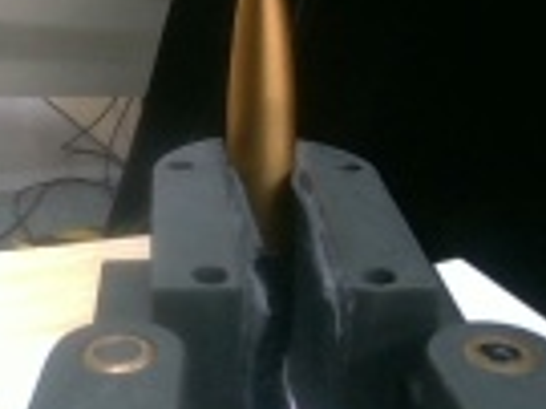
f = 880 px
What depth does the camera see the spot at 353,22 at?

About 161.9 cm.

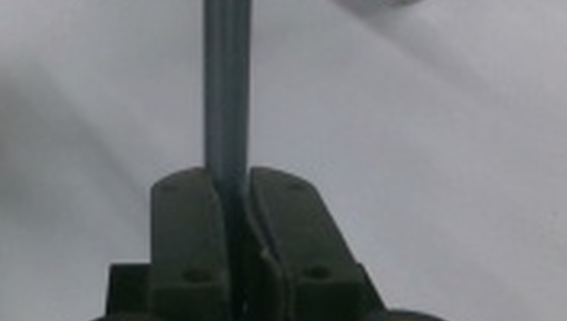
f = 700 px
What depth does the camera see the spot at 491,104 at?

About 23.8 cm.

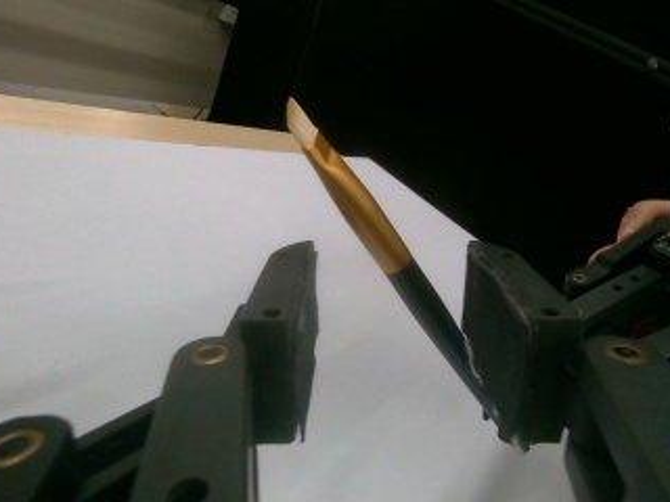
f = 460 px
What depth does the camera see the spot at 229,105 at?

About 145.1 cm.

